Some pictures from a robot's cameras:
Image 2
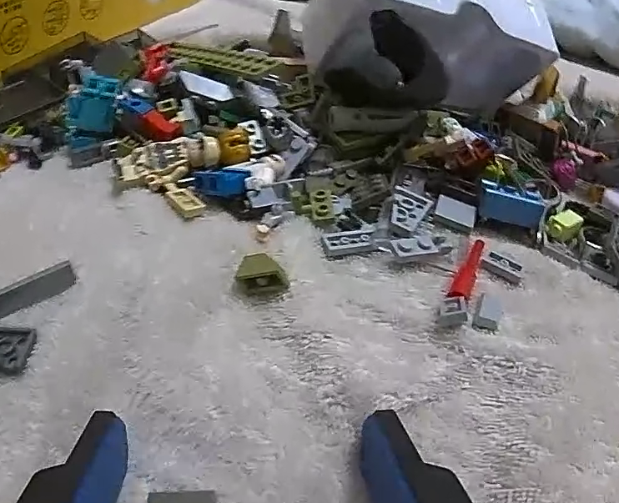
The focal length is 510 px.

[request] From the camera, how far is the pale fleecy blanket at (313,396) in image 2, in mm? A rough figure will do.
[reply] Around 129 mm
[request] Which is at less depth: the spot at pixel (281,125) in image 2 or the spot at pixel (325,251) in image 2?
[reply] The spot at pixel (325,251) in image 2
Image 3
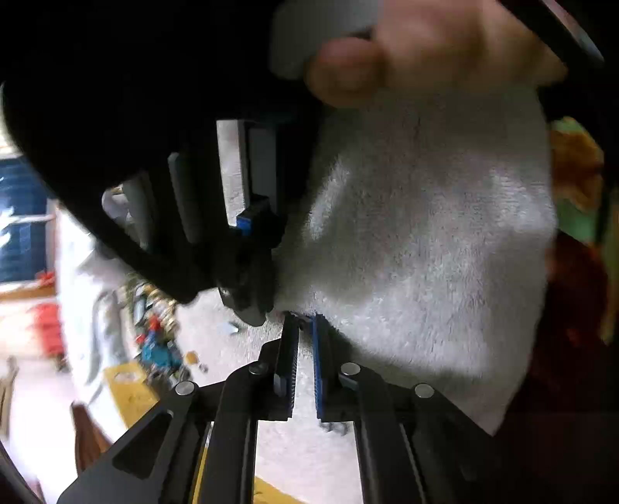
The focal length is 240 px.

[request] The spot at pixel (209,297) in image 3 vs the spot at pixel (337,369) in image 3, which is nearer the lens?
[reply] The spot at pixel (337,369) in image 3
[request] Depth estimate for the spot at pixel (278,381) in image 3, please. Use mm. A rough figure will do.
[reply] Around 75 mm
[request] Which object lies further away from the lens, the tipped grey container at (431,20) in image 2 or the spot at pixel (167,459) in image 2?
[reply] The tipped grey container at (431,20) in image 2
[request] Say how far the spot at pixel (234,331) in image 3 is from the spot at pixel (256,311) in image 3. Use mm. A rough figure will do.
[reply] Around 42 mm
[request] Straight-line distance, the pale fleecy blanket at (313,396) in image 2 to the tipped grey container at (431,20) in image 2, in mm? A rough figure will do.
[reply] Around 160 mm
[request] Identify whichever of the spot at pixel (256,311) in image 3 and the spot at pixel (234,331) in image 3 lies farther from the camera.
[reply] The spot at pixel (234,331) in image 3
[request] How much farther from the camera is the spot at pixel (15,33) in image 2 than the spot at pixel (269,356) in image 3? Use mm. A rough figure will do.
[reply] 181 mm
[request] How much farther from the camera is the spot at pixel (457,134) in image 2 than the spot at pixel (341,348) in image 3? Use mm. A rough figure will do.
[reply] 110 mm
